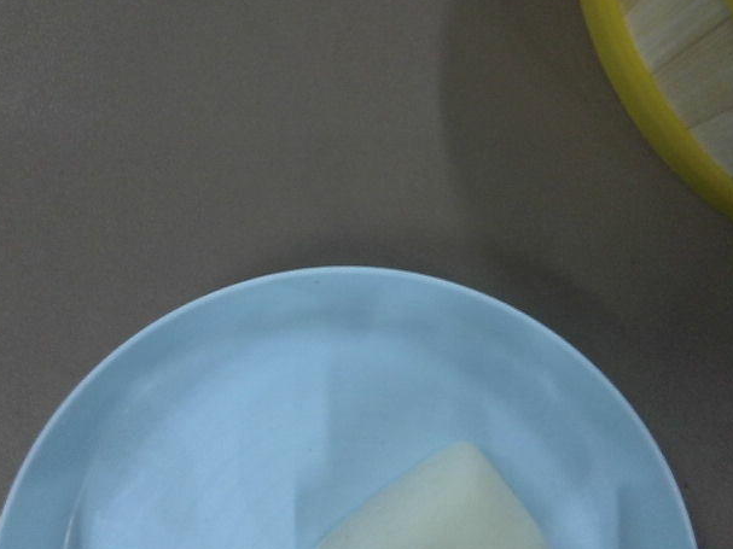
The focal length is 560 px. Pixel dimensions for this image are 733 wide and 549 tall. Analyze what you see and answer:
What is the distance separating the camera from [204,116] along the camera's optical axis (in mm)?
172

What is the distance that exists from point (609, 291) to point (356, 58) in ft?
0.345

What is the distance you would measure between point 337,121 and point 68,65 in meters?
0.085

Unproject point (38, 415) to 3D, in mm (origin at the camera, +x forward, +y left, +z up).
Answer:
(170, 100, -43)

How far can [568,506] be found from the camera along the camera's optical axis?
160 millimetres

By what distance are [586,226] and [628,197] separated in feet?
0.052

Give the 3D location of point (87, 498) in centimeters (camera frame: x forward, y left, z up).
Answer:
(15.7, 7.8, -6.3)

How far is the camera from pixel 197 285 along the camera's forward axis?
17.1 cm

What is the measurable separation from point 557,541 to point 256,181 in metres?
0.138

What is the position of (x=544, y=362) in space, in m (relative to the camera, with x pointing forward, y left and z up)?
(0.152, -0.048, -0.024)

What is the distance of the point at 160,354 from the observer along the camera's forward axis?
0.151 meters

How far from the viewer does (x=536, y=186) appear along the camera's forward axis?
172 mm

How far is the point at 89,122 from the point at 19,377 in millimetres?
81

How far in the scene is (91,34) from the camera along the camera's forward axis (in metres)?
0.173

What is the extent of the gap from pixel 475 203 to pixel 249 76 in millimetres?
79

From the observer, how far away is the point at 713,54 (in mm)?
128

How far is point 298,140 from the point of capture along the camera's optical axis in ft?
0.564

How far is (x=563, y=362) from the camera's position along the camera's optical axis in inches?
5.90
